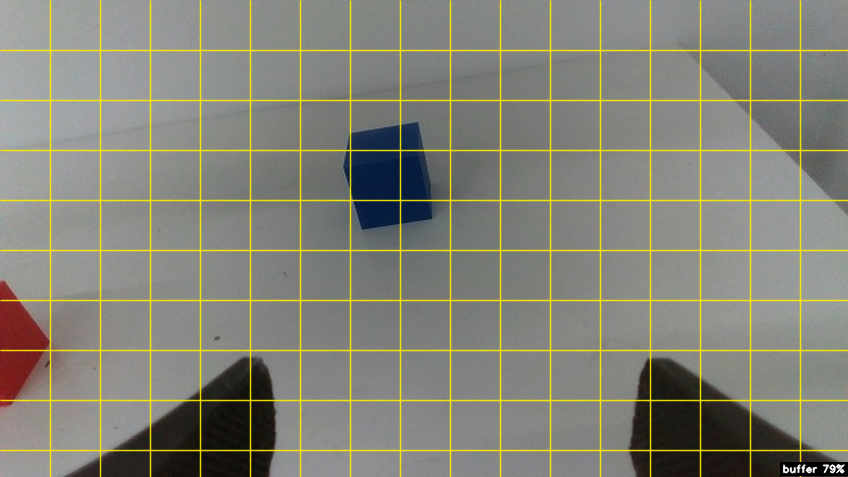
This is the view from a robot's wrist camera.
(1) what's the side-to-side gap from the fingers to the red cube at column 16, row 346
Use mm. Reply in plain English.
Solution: 245mm to the left, approximately.
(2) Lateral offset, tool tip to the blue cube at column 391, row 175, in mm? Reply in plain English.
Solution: Close to 30mm to the left.
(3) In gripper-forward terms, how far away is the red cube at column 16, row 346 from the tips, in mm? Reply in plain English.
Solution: 204mm forward.
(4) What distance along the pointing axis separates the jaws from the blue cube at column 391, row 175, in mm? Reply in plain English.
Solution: About 288mm.
